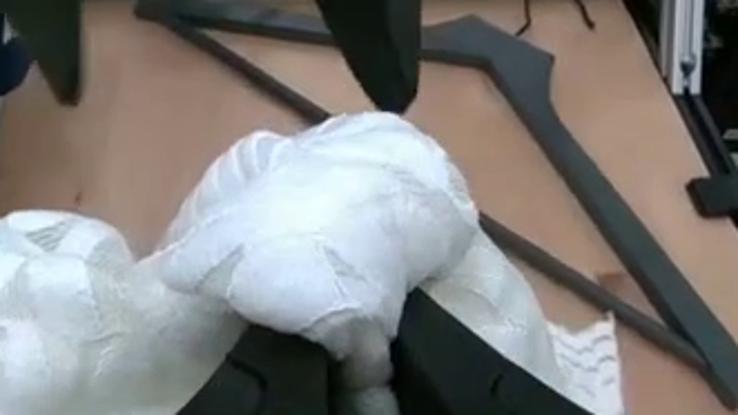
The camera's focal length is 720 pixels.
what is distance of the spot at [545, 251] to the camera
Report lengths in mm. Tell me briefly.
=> The distance between the lens and the spot at [545, 251] is 423 mm.
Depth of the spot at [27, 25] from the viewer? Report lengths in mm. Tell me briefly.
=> In this image, the depth of the spot at [27, 25] is roughly 134 mm.
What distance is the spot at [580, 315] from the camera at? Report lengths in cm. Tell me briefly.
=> The estimated depth of the spot at [580, 315] from the camera is 40 cm.
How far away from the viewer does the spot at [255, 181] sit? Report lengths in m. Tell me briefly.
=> The spot at [255, 181] is at a depth of 0.11 m.
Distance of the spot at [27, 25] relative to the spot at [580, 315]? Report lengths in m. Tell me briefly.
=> Going straight from the spot at [580, 315] to the spot at [27, 25] covers 0.33 m.
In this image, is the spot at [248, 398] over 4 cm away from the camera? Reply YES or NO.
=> YES
